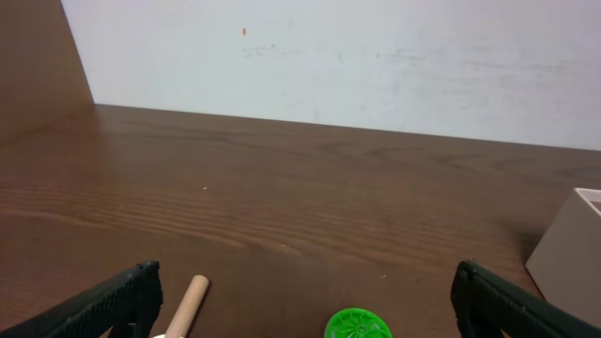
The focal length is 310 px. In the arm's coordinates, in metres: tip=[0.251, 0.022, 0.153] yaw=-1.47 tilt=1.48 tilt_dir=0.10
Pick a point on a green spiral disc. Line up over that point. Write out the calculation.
Green spiral disc: at (353, 323)
Going straight down, the gripper lands: below the image
Offset right in the image ≈ 0.047 m
Offset up in the image ≈ 0.075 m
Image right, in the arm's axes = (cos(yaw), sin(yaw)) = (cos(-1.47), sin(-1.47)) = (0.101, -0.995)
Image up, in the arm's axes = (-sin(yaw), cos(yaw)) = (0.995, 0.101)
Move = offset right · image right + offset up · image up = 0.047 · (0.101, -0.995) + 0.075 · (0.995, 0.101) = (0.079, -0.039) m
New position = tip + move = (0.251, 0.022) + (0.079, -0.039) = (0.330, -0.017) m
Distance to move = √(0.079² + (-0.039)²) = 0.088 m
Already lined up (within 0.02 m)? 0.088 ≥ 0.02, so no
